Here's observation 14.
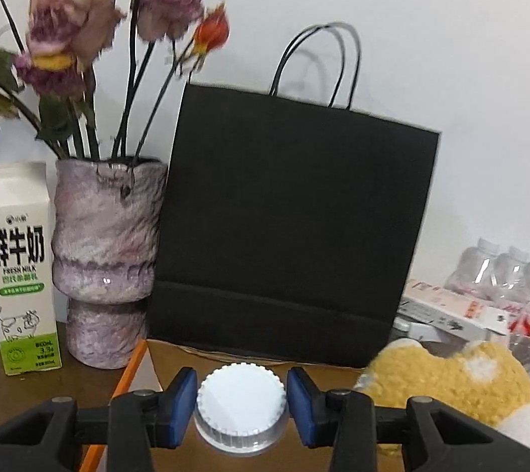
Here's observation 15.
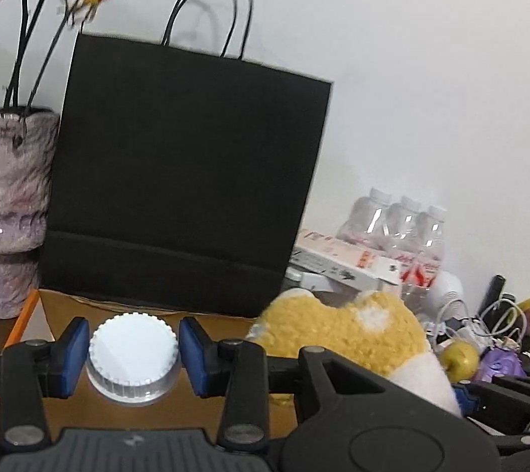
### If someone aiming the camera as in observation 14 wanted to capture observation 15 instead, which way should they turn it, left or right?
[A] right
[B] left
[A]

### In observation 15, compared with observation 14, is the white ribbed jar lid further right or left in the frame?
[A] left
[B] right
[A]

